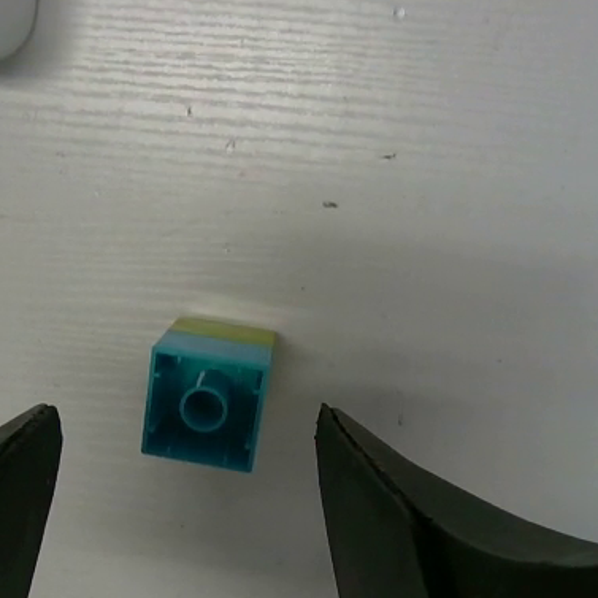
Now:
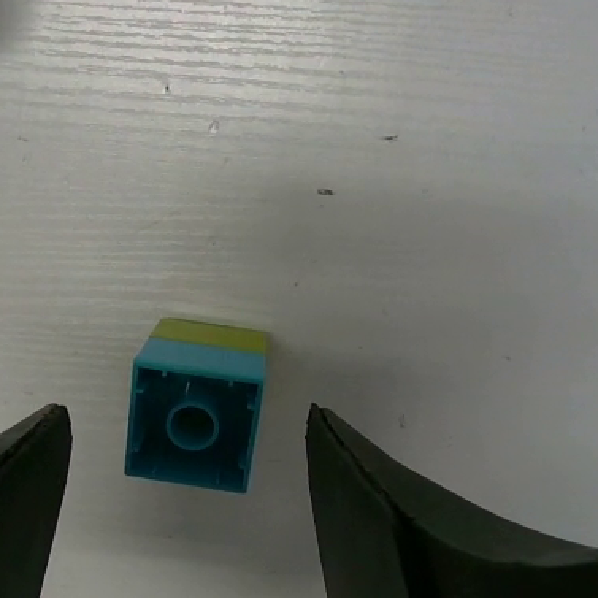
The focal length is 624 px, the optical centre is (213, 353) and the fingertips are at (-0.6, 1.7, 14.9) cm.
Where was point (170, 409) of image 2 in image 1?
[183, 393]
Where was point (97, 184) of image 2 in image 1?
[125, 196]
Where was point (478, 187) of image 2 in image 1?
[469, 203]
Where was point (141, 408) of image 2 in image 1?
[158, 391]
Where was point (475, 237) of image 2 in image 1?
[467, 248]
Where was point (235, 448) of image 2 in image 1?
[242, 430]
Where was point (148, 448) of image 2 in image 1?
[163, 428]
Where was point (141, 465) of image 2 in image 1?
[157, 444]
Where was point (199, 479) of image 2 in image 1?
[208, 459]
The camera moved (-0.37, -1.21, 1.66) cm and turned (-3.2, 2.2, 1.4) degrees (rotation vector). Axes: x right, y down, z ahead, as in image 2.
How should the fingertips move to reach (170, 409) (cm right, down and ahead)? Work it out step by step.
In image 1: (183, 393)
Lens distortion: small
Corrected for the turn = (183, 393) rotated by (3.2, -2.2, -1.4) degrees = (160, 359)
Shift in y = 359 - 409 = -50 px
Pixels from centre = 359 - 353 = 6 px
Depth = (focal length × move down - pixels from centre × move ahead) / shift = (624 × (-1.21) - 6 × 1.66) / (-50) = (-755.04 - 9.96) / (-50) = -765 / (-50) = 15.3 cm
Right of the camera = (x - centre x) × depth / focal length = (170 - 213) × 15.3 / 624 = -1.1 cm
Down from the camera = (y - centre y) × depth / focal length = (409 - 353) × 15.3 / 624 = 1.4 cm
From the fingertips = (right, down, depth) - fingertips = (-1.1, 1.4, 15.3) - (-0.6, 1.7, 14.9) = (-0.5, -0.3, 0.4) cm
Would closing now pinch that exact spot? yes
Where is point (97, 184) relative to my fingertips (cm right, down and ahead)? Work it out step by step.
In image 1: (125, 196)
Lens distortion: small
Corrected for the turn = (125, 196) rotated by (3.2, -2.2, -1.4) degrees = (94, 160)
Shift in y = 160 - 184 = -24 px
Pixels from centre = 160 - 353 = -193 px
Depth = (focal length × move down - pixels from centre × move ahead) / shift = (624 × (-1.21) - (-193) × 1.66) / (-24) = (-755.04 - (-320.38)) / (-24) = -434.66 / (-24) = 18.1 cm
Right of the camera = (x - centre x) × depth / focal length = (97 - 213) × 18.1 / 624 = -3.4 cm
Down from the camera = (y - centre y) × depth / focal length = (184 - 353) × 18.1 / 624 = -4.9 cm
From the fingertips = (right, down, depth) - fingertips = (-3.4, -4.9, 18.1) - (-0.6, 1.7, 14.9) = (-2.8, -6.6, 3.2) cm
Would closing now pinch that exact spot? no
